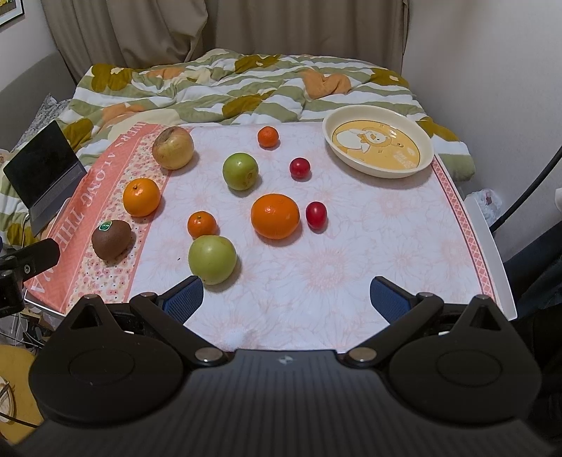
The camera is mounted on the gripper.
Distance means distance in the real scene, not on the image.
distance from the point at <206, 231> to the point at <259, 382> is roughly 28cm
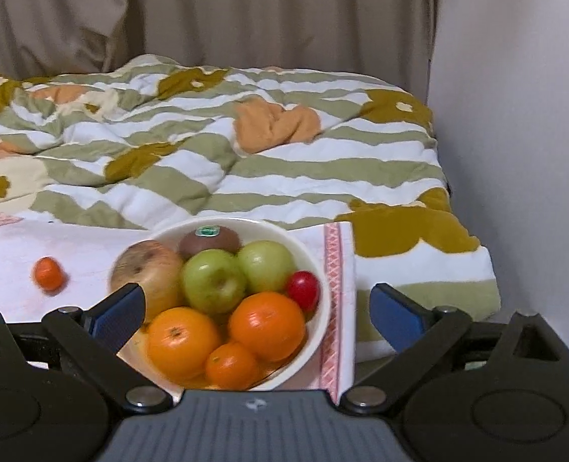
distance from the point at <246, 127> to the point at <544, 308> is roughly 77cm
